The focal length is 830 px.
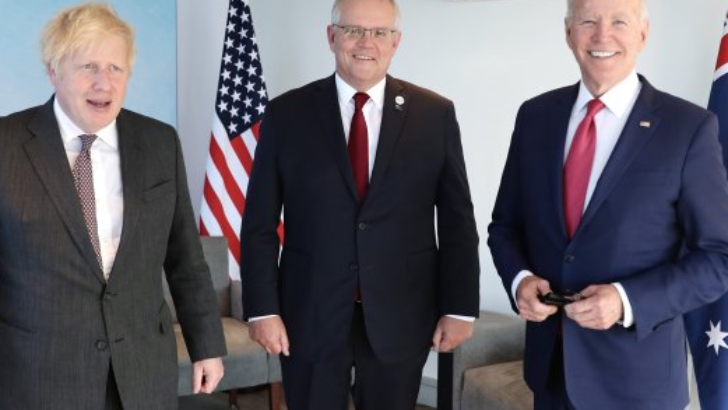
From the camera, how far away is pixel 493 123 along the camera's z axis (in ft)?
13.7

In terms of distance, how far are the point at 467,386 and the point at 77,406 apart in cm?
198

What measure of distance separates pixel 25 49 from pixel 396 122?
2.63 metres

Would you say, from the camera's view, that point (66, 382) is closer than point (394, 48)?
Yes

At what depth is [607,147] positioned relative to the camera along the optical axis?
78.9 inches

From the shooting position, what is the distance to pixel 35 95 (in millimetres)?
4235

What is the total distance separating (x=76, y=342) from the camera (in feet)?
5.97

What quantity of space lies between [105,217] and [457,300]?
1.04 metres

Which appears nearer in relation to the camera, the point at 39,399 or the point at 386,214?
the point at 39,399

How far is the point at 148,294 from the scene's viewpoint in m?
1.95

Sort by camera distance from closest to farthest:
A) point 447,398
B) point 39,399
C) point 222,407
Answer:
point 39,399 → point 447,398 → point 222,407

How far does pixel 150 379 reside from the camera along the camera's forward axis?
1927mm

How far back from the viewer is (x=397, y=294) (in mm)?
2361

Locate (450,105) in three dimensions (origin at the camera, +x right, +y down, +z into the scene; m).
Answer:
(0.26, -0.30, 2.49)

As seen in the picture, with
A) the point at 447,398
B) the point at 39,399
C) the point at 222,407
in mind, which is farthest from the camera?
the point at 222,407

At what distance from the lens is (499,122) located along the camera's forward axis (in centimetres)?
416

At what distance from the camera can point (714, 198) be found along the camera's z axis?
1891 mm

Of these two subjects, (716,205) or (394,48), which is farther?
(394,48)

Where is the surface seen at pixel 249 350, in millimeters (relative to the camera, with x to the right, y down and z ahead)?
(-535, 678, 3847)

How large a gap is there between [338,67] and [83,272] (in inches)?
38.7

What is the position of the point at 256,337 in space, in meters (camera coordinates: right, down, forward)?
(-0.32, 0.40, 2.45)

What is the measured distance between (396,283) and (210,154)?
2.72m

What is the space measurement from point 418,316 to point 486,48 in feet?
6.98
